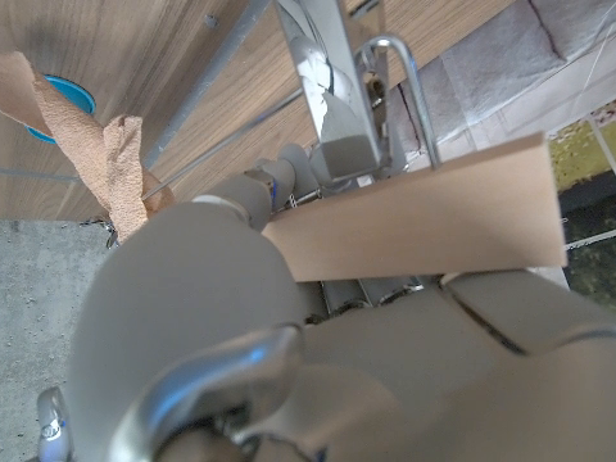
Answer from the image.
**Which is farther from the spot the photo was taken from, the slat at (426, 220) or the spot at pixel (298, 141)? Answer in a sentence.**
As for the slat at (426, 220) and the spot at pixel (298, 141), the farther away is the spot at pixel (298, 141).

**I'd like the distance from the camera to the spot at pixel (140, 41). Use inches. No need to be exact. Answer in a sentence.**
The spot at pixel (140, 41) has a depth from the camera of 13in.

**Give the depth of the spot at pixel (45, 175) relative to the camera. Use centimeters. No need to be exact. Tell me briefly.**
The depth of the spot at pixel (45, 175) is 51cm.

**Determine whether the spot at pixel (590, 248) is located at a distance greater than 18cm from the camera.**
Yep.

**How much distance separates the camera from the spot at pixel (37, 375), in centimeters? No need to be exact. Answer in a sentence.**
The camera is separated from the spot at pixel (37, 375) by 60cm.

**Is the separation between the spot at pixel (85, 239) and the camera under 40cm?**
Nope.

